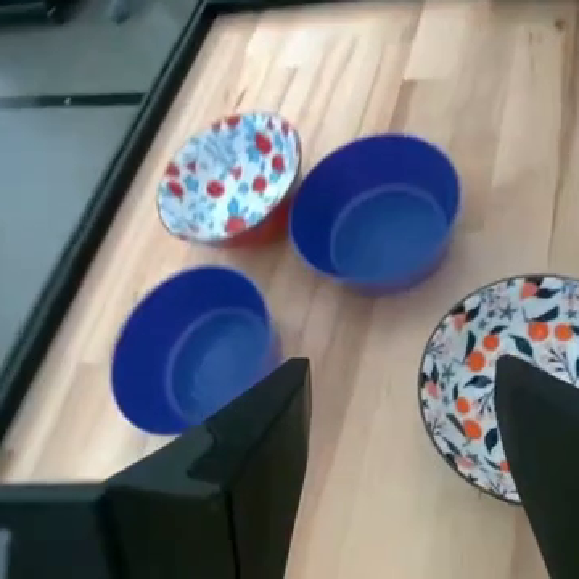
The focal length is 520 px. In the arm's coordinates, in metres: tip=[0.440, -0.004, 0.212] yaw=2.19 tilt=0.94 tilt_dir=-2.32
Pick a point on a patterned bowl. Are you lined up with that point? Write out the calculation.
Patterned bowl: pixel (539, 330)
Where the gripper would land, going straight down: (484, 531)
Offset right in the picture ≈ 0.047 m
Offset up in the picture ≈ 0.102 m
Picture right, in the arm's axes = (cos(yaw), sin(yaw)) = (cos(2.19), sin(2.19)) = (-0.580, 0.814)
Picture up, in the arm's axes = (-sin(yaw), cos(yaw)) = (-0.814, -0.580)
Move = offset right * picture right + offset up * picture up = 0.047 * (-0.580, 0.814) + 0.102 * (-0.814, -0.580) = (-0.110, -0.021) m
New position = tip + move = (0.440, -0.004) + (-0.110, -0.021) = (0.330, -0.025) m
Distance to move = sqrt((-0.110)^2 + (-0.021)^2) = 0.112 m
Lined up (within 0.02 m)? 0.112 >= 0.02, so no
